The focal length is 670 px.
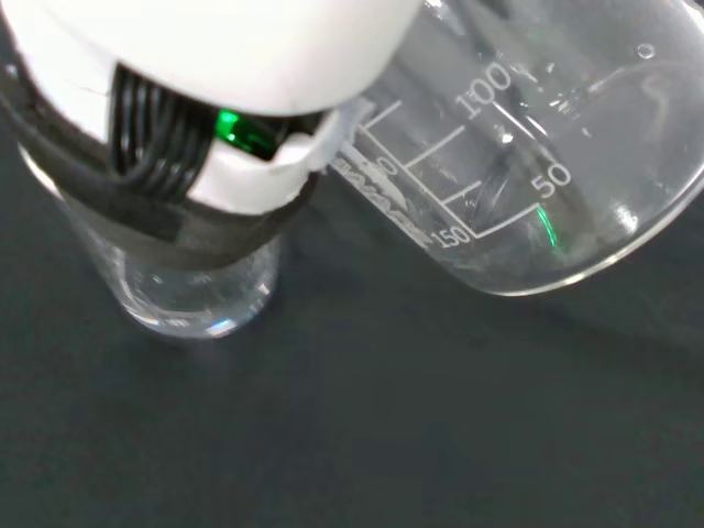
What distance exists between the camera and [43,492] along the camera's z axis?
0.233 metres

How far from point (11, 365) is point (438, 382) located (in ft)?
0.525

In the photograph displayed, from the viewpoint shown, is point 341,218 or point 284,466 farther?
point 341,218

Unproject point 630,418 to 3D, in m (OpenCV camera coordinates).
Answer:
(0.107, 0.060, 0.263)

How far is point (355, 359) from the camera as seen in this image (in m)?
0.264

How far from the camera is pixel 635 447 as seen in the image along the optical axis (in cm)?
25.8

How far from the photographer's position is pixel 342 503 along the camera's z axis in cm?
24.0

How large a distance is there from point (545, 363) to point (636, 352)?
1.53 inches

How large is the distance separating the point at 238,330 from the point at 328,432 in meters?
0.054

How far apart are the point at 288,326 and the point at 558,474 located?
0.116 m

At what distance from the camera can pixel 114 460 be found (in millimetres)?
240

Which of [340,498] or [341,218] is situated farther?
[341,218]

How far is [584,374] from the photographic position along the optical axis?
269 mm

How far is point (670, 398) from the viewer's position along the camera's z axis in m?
0.268

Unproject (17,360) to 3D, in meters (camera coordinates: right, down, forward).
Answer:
(-0.125, 0.035, 0.251)

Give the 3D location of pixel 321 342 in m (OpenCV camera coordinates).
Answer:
(-0.013, 0.031, 0.265)

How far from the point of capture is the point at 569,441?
0.257 metres

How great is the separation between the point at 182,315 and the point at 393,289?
8.5cm

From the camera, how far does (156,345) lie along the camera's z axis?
0.259m

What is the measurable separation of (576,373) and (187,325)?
153mm
